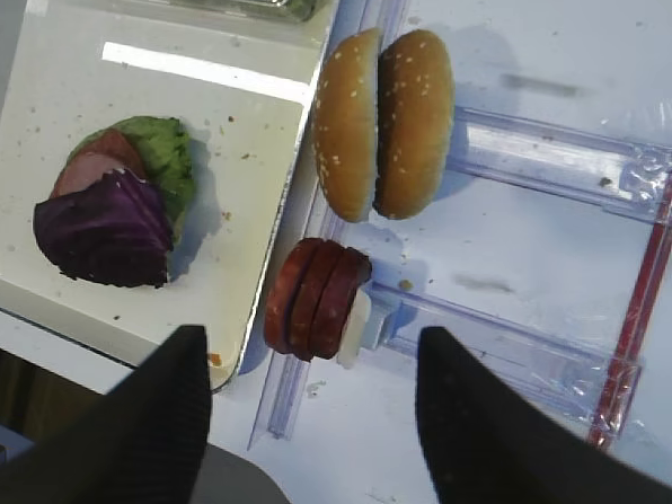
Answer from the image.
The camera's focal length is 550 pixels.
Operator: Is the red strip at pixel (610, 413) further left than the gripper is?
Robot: no
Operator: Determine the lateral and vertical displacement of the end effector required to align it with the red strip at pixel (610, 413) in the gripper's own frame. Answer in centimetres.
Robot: You'd move 15.2 cm right and 12.3 cm down.
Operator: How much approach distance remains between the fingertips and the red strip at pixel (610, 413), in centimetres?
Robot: I'd say 12.7 cm.
